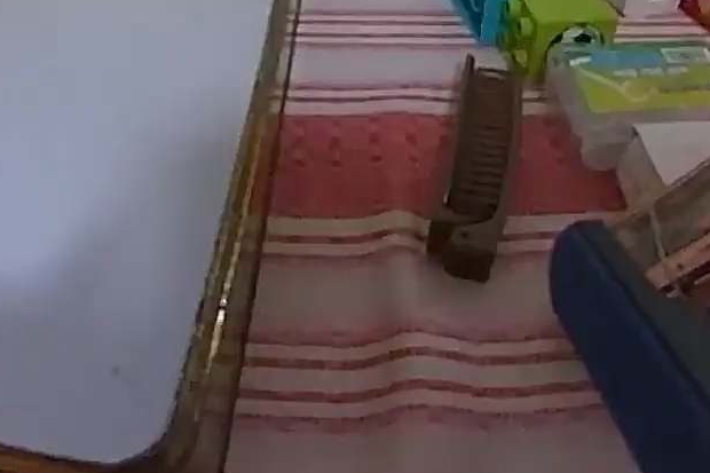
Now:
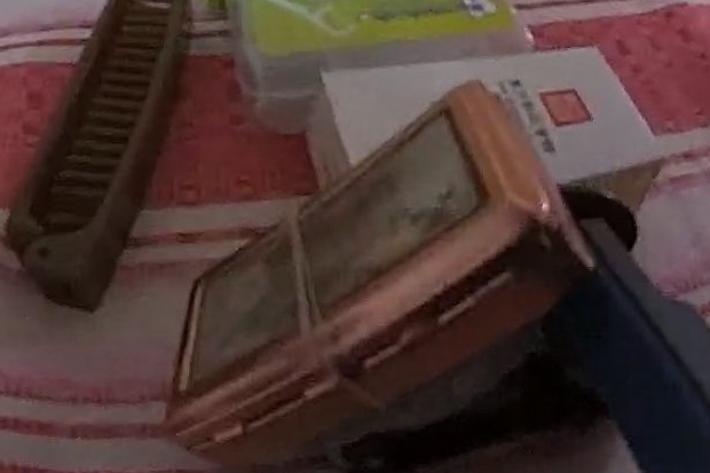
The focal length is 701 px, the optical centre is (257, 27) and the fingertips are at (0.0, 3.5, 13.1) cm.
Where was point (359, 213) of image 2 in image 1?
[695, 199]
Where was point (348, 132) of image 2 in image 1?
[660, 163]
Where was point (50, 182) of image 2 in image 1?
[456, 190]
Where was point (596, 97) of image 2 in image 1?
out of view
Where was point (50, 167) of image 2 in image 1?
[455, 180]
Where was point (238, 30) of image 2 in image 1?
[556, 97]
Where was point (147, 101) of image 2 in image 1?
[510, 141]
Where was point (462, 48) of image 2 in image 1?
out of view
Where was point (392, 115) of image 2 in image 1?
[690, 151]
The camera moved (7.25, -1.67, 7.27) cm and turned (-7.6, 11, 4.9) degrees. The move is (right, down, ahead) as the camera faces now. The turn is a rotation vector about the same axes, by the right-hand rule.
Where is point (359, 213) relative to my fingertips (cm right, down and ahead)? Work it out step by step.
In image 1: (695, 199)
Lens distortion: too large to triangulate
Depth by eye ≈ 11.1 cm
Right of the camera = (x - centre x) × depth / focal length = (359 - 257) × 11.1 / 701 = 1.6 cm
Down from the camera = (y - centre y) × depth / focal length = (213 - 27) × 11.1 / 701 = 2.9 cm
From the fingertips = (right, down, depth) - fingertips = (1.6, 2.9, 11.1) - (0.0, 3.5, 13.1) = (1.6, -0.6, -2.0) cm
Is that point where the fingertips would close? yes
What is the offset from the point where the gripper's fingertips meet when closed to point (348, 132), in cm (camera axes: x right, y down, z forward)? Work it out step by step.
In image 1: (660, 163)
Lens distortion: too large to triangulate
Depth by eye ≈ 15.0 cm
Right of the camera = (x - centre x) × depth / focal length = (348 - 257) × 15.0 / 701 = 1.9 cm
Down from the camera = (y - centre y) × depth / focal length = (132 - 27) × 15.0 / 701 = 2.2 cm
From the fingertips = (right, down, depth) - fingertips = (1.9, 2.2, 15.0) - (0.0, 3.5, 13.1) = (1.9, -1.3, 1.9) cm
Is that point where the fingertips would close? no
